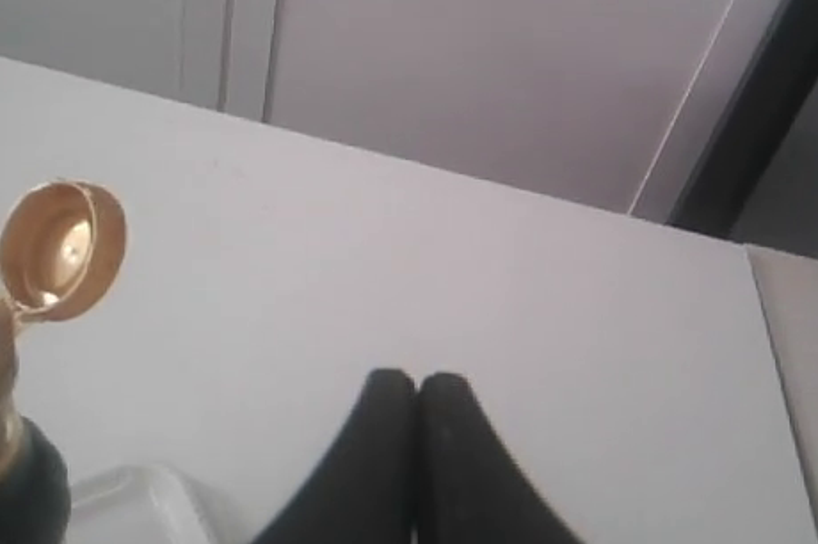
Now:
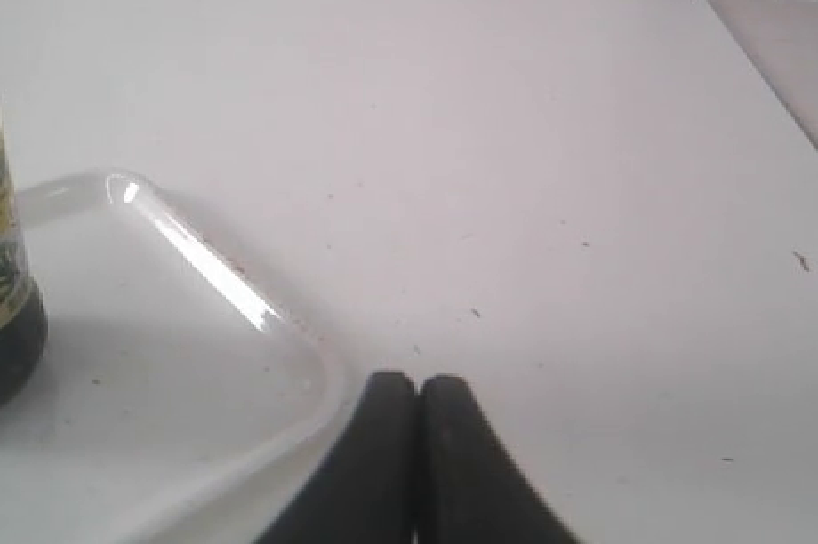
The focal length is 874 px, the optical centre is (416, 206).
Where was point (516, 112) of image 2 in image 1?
[536, 408]
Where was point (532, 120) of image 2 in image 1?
[549, 421]
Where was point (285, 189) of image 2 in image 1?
hidden
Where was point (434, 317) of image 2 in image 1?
out of view
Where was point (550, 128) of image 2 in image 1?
[564, 435]
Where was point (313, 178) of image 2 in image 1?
hidden
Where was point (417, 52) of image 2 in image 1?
[455, 307]
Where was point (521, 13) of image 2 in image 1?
[563, 259]
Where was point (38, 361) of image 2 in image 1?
out of view
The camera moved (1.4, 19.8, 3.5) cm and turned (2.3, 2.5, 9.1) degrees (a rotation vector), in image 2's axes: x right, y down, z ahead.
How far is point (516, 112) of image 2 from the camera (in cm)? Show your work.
Same point in image 1: (536, 408)
Lens distortion: small
Without the rotation = (536, 408) rotated by (-2.3, -2.5, -9.1) degrees = (532, 425)
Shift in y = 425 − 112 = 313 px
Pixels from centre = 425 − 206 = 219 px
Depth = (focal length × move down − pixels from centre × move ahead) ÷ shift = (874 × 19.8 − 219 × 3.5) ÷ 313 = (17305.2 − 766.5) ÷ 313 = 16538.7 ÷ 313 = 52.8 cm
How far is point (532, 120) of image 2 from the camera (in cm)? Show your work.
Same point in image 1: (549, 421)
Lens distortion: small
Without the rotation = (549, 421) rotated by (-2.3, -2.5, -9.1) degrees = (547, 436)
Shift in y = 436 − 120 = 316 px
Pixels from centre = 436 − 206 = 230 px
Depth = (focal length × move down − pixels from centre × move ahead) ÷ shift = (874 × 19.8 − 230 × 3.5) ÷ 316 = (17305.2 − 805) ÷ 316 = 16500.2 ÷ 316 = 52.2 cm
